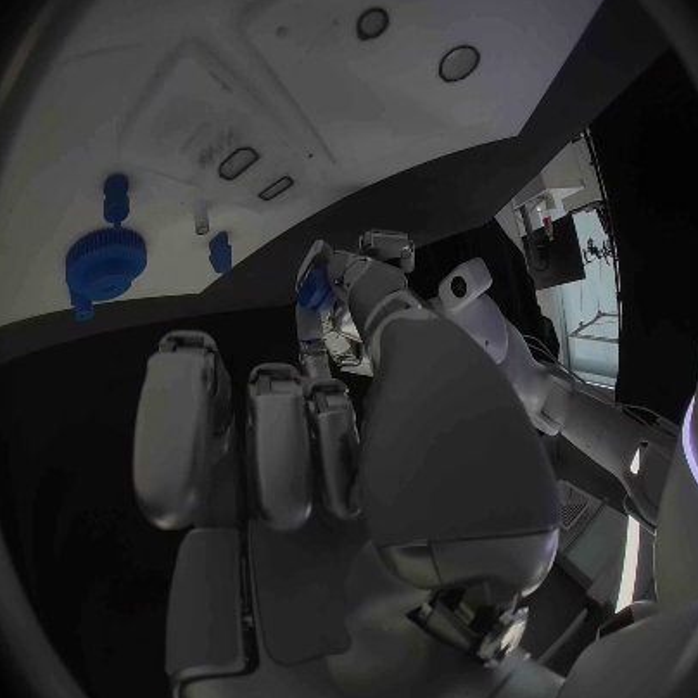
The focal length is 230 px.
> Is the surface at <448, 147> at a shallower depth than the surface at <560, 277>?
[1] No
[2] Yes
[2] Yes
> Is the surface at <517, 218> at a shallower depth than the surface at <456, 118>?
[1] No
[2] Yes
[1] No
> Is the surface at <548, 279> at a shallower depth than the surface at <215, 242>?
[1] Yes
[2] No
[2] No
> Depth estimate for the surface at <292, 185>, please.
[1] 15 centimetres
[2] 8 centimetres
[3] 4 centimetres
[1] 15 centimetres
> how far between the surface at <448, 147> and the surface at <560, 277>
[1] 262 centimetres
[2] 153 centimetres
[2] 153 centimetres
